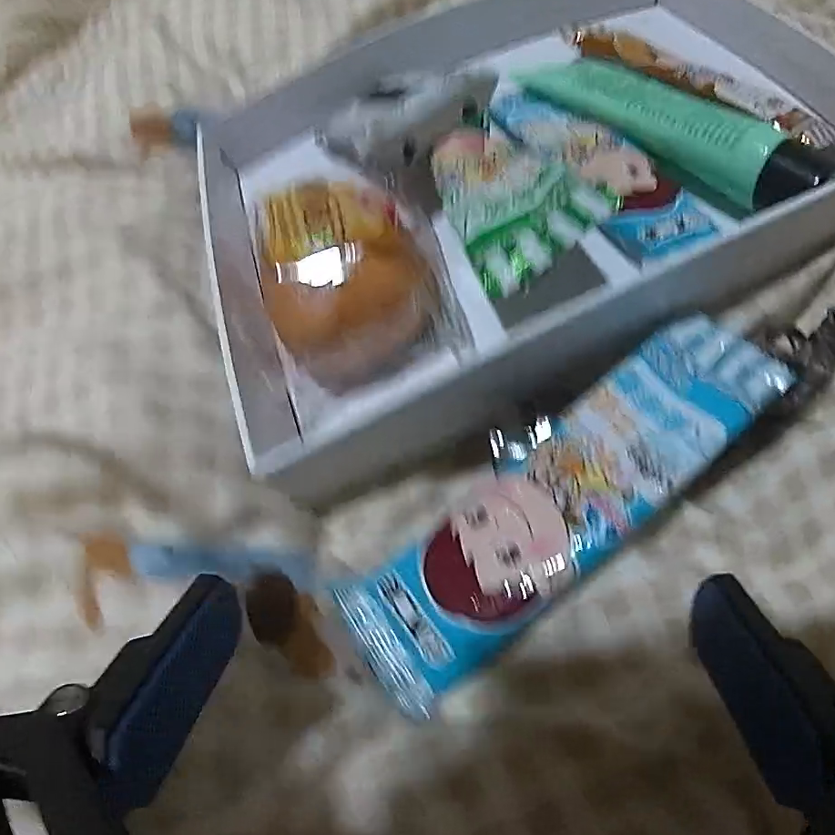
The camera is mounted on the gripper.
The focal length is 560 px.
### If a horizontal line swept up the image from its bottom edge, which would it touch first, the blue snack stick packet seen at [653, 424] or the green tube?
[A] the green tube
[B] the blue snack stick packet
[B] the blue snack stick packet

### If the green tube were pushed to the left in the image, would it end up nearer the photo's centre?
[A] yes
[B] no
[A] yes

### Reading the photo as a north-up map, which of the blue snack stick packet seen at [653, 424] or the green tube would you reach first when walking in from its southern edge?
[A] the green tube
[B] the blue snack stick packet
[B] the blue snack stick packet

